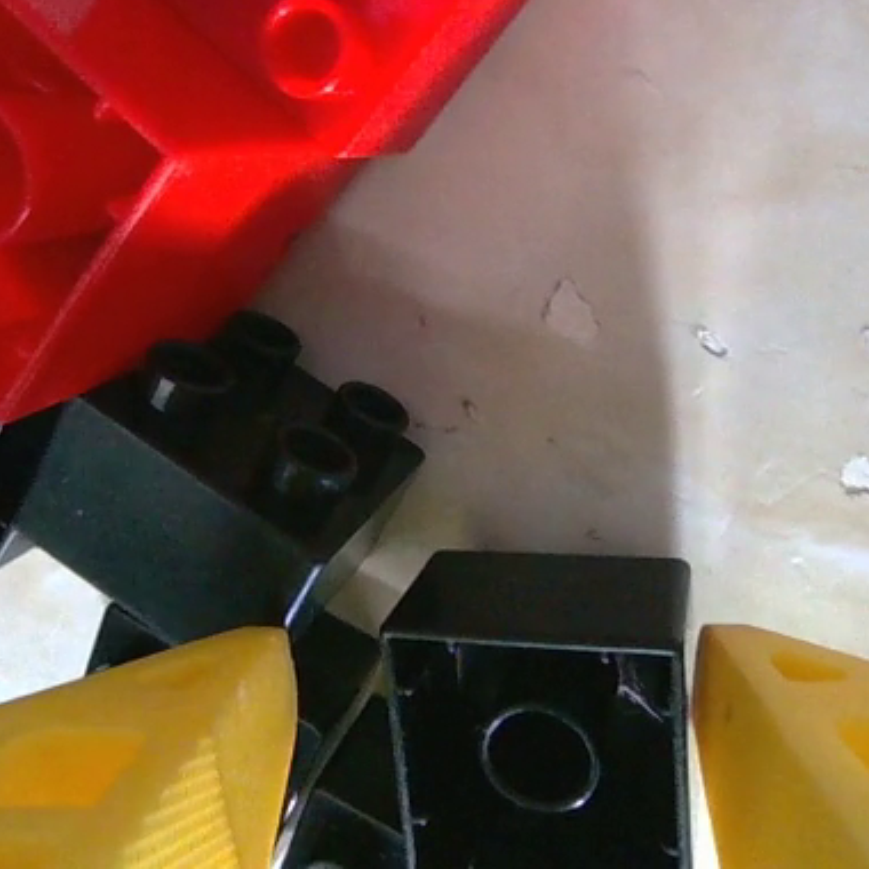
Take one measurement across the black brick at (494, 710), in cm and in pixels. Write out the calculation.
Real size ≈ 3.0 cm
Opposite edges: (392, 710), (684, 710)
Size in the image = 684 − 392 = 292 px
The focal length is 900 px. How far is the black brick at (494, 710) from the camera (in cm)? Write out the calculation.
Distance from the camera = focal length × real size / size in the image = 900 × 3.0 / 292 = 9.2 cm
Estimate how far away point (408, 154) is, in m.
0.107
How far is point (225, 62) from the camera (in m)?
0.089
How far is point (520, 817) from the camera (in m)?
0.100
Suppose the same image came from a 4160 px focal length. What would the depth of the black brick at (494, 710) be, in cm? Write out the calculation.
Distance from the camera = focal length × real size / size in the image = 4160 × 3.0 / 292 = 42.7 cm
